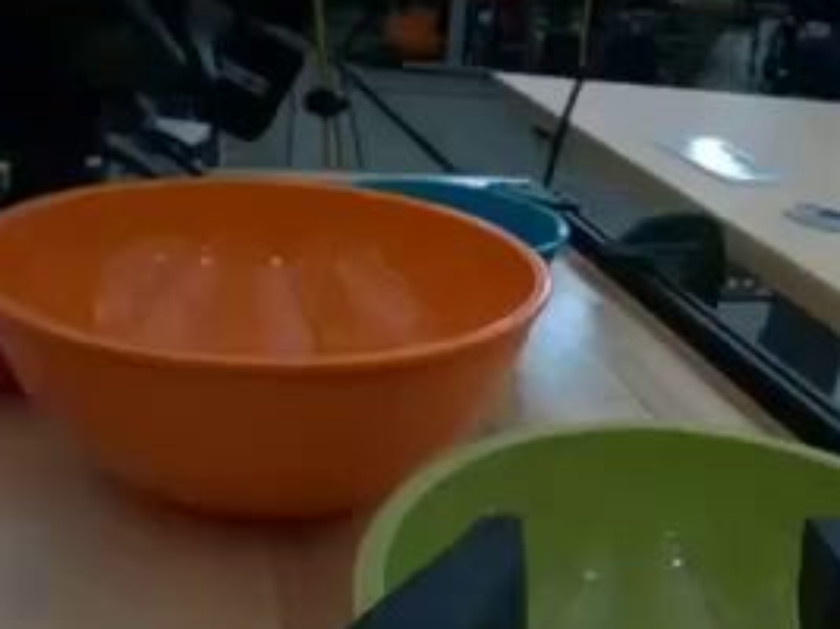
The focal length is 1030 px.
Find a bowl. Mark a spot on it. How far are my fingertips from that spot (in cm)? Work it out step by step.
Where the fingertips would meet: at (660, 562), depth ≈ 10.9 cm
Bowl: at (262, 331), depth ≈ 49.1 cm
Ahead = object depth - fingertip depth = 49.1 - 10.9 = 38.2 cm
Right of the fingertips ≈ -15.3 cm
Down from the fingertips ≈ -4.5 cm
Total distance = √(ahead² + right² + down²) = √(38.2² + (-15.3)² + (-4.5)²) = 41.4 cm
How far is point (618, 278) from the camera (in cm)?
73.5
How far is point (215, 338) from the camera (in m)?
0.477
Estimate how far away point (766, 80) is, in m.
4.521
